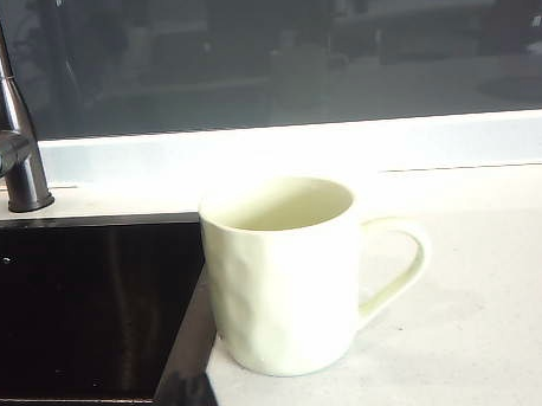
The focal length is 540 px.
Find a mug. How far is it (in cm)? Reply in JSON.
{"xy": [284, 238], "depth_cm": 26.6}
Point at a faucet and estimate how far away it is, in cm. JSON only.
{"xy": [7, 153], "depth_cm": 53.7}
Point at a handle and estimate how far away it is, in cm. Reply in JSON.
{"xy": [394, 289], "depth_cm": 30.7}
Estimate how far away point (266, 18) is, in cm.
58.5
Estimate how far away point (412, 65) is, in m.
0.59
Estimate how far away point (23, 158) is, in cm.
56.8
